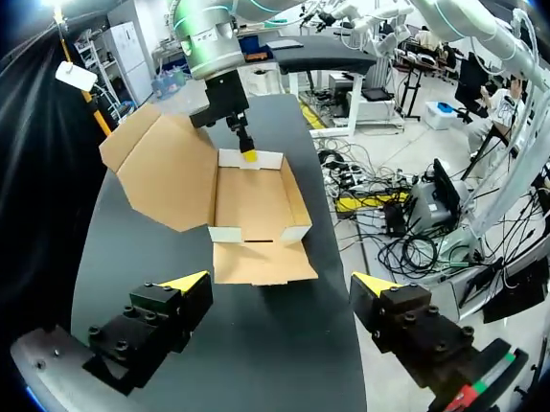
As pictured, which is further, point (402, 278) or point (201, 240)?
point (402, 278)

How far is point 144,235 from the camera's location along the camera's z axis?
395mm

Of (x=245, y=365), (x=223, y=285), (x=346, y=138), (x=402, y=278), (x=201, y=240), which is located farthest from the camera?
(x=346, y=138)

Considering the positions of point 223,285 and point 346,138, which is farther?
point 346,138

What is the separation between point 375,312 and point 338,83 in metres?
2.251

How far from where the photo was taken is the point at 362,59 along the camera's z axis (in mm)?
1011

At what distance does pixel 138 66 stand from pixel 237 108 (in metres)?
4.482

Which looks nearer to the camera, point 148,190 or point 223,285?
point 148,190

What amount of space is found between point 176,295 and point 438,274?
1.175 metres

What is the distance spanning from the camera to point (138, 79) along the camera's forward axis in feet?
9.070

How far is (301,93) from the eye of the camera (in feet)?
7.044

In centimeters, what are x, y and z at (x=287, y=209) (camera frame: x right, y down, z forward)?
(2.3, 0.6, 36.5)

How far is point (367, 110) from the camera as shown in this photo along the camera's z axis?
60.25 inches

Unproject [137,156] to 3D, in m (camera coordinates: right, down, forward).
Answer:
(-0.170, -0.060, 0.203)

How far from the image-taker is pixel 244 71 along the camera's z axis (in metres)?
3.064

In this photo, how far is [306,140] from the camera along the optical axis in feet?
1.660

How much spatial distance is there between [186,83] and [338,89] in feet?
10.132

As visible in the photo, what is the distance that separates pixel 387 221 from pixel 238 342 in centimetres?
105.2

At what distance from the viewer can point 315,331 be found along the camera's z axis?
0.852 feet

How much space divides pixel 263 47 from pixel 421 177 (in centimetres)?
400.4

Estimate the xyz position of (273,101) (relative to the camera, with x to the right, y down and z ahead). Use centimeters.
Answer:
(-0.7, -37.6, 65.8)

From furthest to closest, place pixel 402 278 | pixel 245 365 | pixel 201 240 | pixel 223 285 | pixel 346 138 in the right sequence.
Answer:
pixel 346 138 > pixel 402 278 > pixel 201 240 > pixel 223 285 > pixel 245 365

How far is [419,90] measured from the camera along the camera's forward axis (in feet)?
7.654
